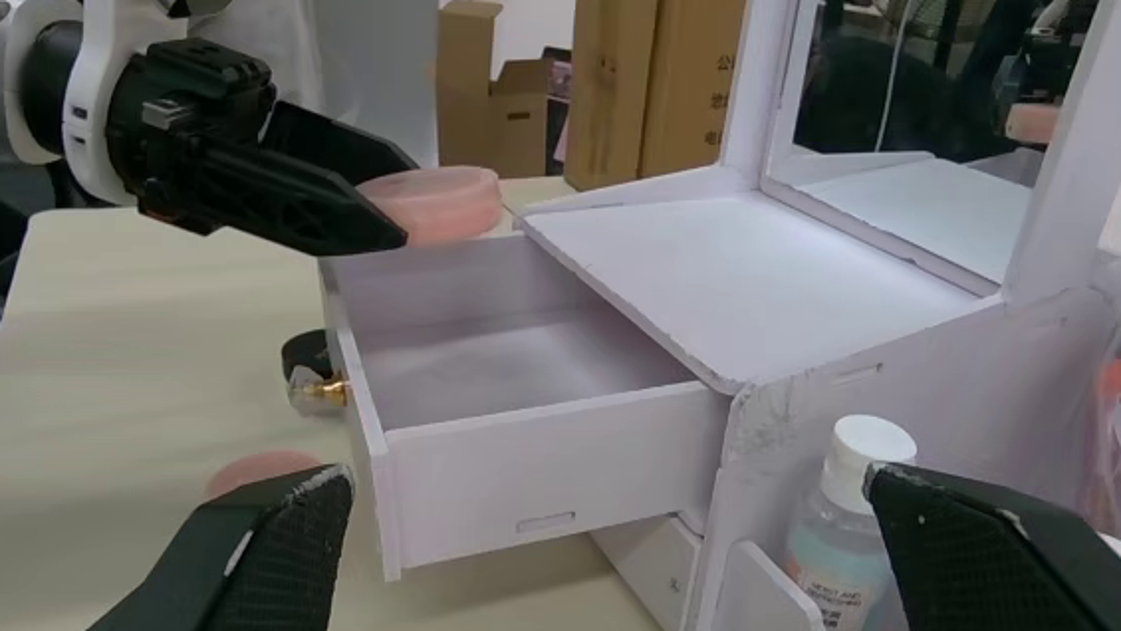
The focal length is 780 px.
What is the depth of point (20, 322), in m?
0.486
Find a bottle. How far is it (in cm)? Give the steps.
Position in the image: (836, 556)
Edges: (826, 628), (866, 417)
Size in pixels = sqrt((866 - 826)**2 + (628 - 417)**2) = 215 px
Real size ~ 6.5 cm
Distance from the camera = focal length * real size / size in pixels = 780 * 6.5 / 215 = 23.6 cm
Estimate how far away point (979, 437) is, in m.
0.288
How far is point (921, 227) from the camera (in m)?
0.312
